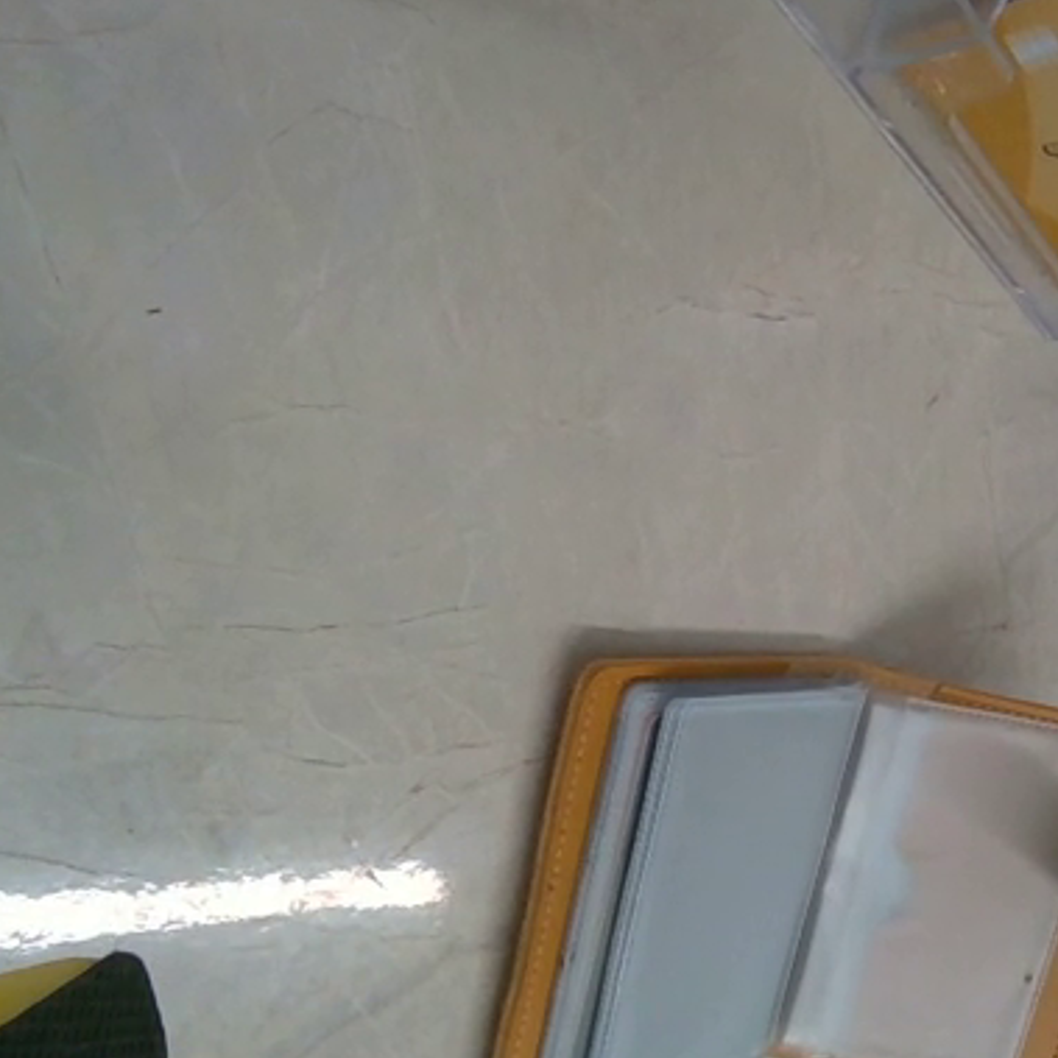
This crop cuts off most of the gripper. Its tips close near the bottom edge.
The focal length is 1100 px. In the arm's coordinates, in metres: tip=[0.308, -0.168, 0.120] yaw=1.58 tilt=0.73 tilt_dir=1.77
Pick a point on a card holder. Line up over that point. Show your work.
Card holder: at (830, 905)
Spot straight below the gripper: (243, 675)
Gap right in the image ≈ 0.122 m
Gap up in the image ≈ -0.090 m
Image right, in the arm's axes = (cos(yaw), sin(yaw)) = (cos(1.58), sin(1.58)) = (-0.009, 1.000)
Image up, in the arm's axes = (-sin(yaw), cos(yaw)) = (-1.000, -0.009)
Move = gap right * image right + gap up * image up = 0.122 * (-0.009, 1.000) + (-0.090) * (-1.000, -0.009) = (0.089, 0.123) m
Goal = tip + move = (0.308, -0.168) + (0.089, 0.123) = (0.397, -0.045) m
Distance to move = sqrt(0.089^2 + 0.123^2) = 0.152 m
Already lined up (within 0.02 m)? 0.152 >= 0.02, so no
